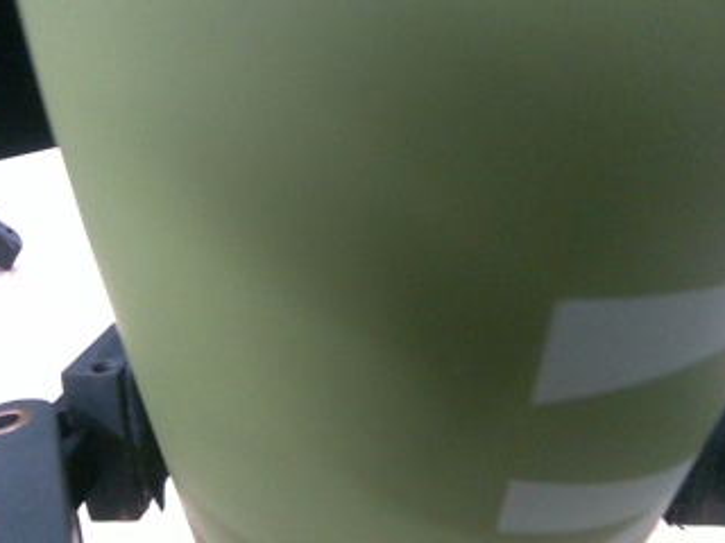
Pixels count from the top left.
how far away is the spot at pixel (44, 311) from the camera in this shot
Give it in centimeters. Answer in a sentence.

It's about 24.5 cm away.

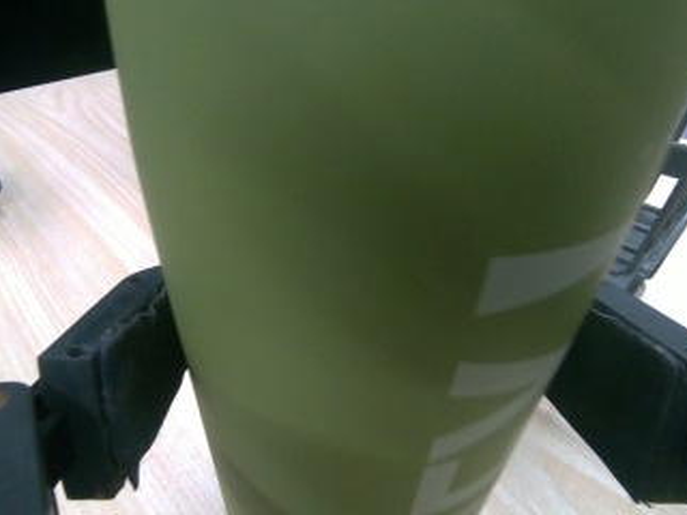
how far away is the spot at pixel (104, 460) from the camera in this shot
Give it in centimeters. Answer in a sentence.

It's about 6.5 cm away.

